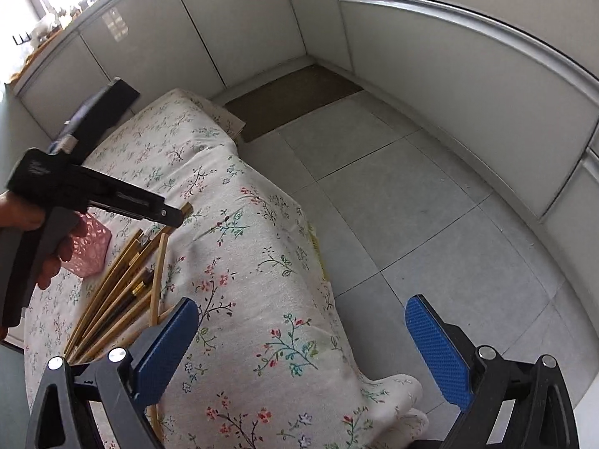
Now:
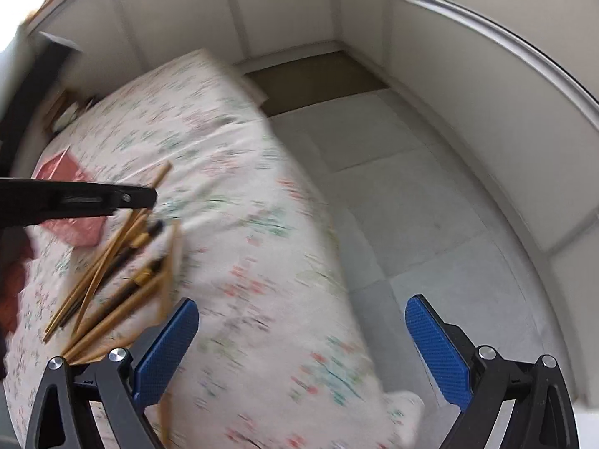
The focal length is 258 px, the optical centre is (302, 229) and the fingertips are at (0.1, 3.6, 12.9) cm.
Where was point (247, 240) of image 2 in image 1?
[215, 244]
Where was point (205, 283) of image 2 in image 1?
[185, 284]
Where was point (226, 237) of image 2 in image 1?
[198, 244]
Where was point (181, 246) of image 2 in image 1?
[166, 258]
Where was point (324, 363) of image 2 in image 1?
[282, 338]
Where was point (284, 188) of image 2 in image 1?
[244, 196]
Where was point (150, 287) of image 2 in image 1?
[146, 297]
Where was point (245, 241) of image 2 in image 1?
[213, 245]
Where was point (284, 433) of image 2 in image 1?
[254, 408]
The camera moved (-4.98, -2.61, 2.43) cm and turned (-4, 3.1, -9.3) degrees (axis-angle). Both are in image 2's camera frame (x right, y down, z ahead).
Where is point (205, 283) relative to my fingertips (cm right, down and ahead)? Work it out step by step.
Match in image 1: (185, 284)
Lens distortion: too large to triangulate
Estimated depth ≈ 19.2 cm
Right of the camera ≈ -7.8 cm
Down from the camera ≈ 4.3 cm
From the fingertips = (right, down, depth) − fingertips = (-7.8, 4.3, 19.2) − (0.1, 3.6, 12.9) = (-7.9, 0.7, 6.3) cm
Between the fingers? no
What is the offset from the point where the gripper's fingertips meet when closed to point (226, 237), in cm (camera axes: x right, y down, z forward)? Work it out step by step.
Match in image 1: (198, 244)
Lens distortion: too large to triangulate
Estimated depth ≈ 21.0 cm
Right of the camera ≈ -6.4 cm
Down from the camera ≈ 0.7 cm
From the fingertips = (right, down, depth) − fingertips = (-6.4, 0.7, 21.0) − (0.1, 3.6, 12.9) = (-6.5, -2.9, 8.1) cm
Between the fingers? no
